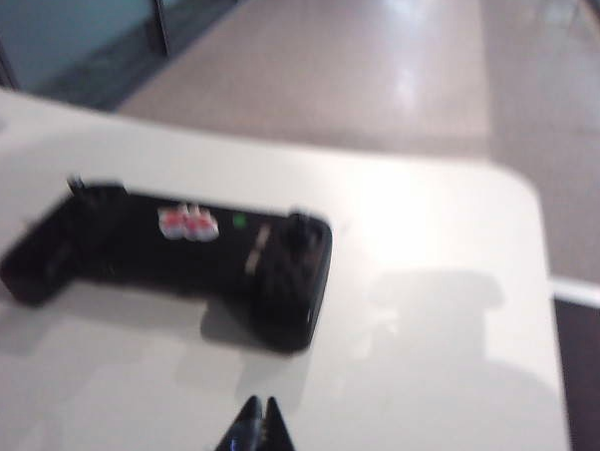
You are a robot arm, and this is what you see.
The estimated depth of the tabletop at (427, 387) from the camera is 27.7 centimeters.
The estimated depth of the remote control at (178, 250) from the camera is 32.6 centimeters.
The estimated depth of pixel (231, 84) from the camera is 213.8 centimeters.
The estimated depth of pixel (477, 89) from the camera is 208.6 centimeters.
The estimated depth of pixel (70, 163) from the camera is 45.6 centimeters.
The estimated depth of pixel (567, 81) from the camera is 214.4 centimeters.
